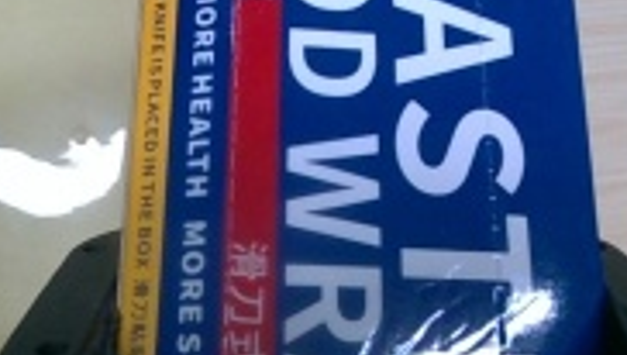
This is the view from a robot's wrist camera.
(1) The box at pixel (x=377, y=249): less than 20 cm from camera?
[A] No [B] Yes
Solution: B
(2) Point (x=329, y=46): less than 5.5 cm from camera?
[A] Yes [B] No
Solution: B
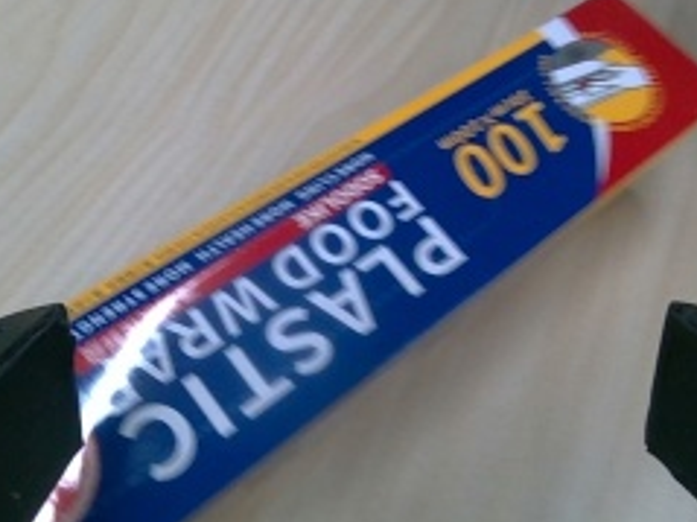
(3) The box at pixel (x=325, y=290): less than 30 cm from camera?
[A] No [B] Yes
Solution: B
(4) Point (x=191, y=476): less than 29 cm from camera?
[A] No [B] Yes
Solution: B
